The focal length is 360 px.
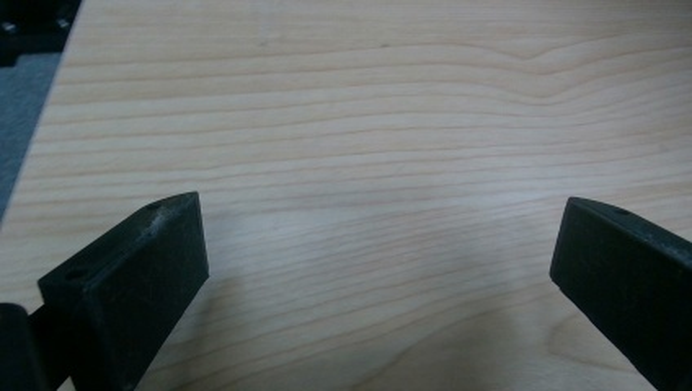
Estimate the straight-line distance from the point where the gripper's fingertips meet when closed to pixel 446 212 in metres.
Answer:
0.03

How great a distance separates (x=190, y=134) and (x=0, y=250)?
0.215 feet

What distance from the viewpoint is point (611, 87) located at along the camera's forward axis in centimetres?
15.8

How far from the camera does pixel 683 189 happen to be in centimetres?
13.2

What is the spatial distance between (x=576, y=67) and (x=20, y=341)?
0.21 m

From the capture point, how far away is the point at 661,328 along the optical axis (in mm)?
63

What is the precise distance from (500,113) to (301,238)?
0.10 meters

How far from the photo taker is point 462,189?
0.13 meters

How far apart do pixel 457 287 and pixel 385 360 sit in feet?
0.10

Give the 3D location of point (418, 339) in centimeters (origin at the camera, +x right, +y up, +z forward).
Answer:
(2.1, -4.1, 10.0)

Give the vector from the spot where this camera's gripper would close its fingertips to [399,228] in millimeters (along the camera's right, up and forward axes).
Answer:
(8, -3, 4)

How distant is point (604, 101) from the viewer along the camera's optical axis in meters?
0.15

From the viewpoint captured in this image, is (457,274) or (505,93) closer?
(457,274)

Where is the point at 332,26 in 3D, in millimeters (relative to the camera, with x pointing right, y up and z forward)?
(-7, 80, 168)

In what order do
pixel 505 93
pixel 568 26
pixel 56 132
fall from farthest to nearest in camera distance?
pixel 568 26, pixel 505 93, pixel 56 132

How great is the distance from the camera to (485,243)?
0.12 meters

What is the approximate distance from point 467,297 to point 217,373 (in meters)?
0.07

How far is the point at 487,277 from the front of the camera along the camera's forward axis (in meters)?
0.11

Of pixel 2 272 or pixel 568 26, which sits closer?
pixel 2 272

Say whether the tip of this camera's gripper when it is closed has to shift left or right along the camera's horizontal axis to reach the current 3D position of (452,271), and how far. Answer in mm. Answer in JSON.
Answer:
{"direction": "right", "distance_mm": 24}

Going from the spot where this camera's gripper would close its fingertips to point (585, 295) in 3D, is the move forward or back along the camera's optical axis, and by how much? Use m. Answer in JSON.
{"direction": "back", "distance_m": 0.035}

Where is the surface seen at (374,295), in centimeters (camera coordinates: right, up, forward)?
(0.8, -3.0, 10.6)

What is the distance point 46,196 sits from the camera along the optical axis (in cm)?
11.5

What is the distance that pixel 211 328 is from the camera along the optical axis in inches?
3.87

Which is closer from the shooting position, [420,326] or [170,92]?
[420,326]

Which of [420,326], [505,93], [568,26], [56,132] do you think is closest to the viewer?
[420,326]

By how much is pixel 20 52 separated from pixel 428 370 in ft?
4.48
